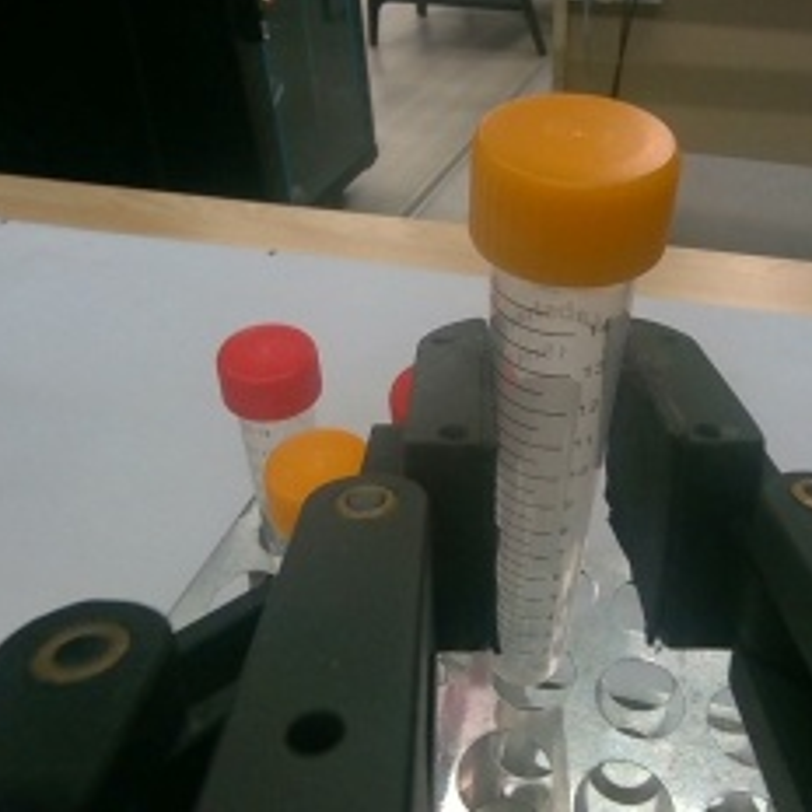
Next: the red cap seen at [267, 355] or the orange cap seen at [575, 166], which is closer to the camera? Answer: the orange cap
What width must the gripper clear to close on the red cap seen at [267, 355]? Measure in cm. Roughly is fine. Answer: 2 cm
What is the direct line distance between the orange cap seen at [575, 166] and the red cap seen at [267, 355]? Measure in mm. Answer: 109 mm
